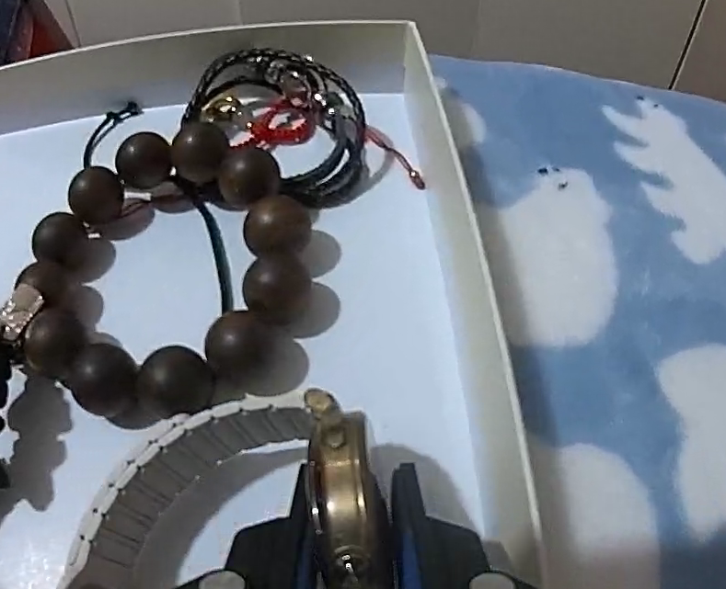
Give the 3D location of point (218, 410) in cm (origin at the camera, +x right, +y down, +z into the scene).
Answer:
(-3.2, 2.5, 12.0)

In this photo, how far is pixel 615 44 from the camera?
895 millimetres

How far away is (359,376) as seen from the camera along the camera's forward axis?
5.97 inches

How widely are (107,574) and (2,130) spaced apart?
0.20 meters

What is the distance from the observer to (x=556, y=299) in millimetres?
167

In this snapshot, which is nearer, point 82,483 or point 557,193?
point 82,483

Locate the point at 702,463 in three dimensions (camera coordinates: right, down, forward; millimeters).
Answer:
(98, 47, 137)

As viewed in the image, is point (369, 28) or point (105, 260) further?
point (369, 28)

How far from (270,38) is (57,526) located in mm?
178

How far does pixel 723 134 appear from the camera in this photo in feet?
0.72

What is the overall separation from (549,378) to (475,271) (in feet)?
0.14

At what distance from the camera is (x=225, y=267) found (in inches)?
6.67

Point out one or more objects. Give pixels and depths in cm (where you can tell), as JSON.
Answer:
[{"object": "dark wooden bead bracelet", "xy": [167, 272]}, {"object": "watch", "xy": [337, 509], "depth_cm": 9.2}]

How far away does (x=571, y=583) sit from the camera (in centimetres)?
12.1

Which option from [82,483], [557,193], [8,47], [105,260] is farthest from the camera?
[8,47]

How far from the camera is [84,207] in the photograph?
16.4cm

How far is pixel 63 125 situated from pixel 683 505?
10.36 inches

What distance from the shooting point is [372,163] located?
0.20 meters
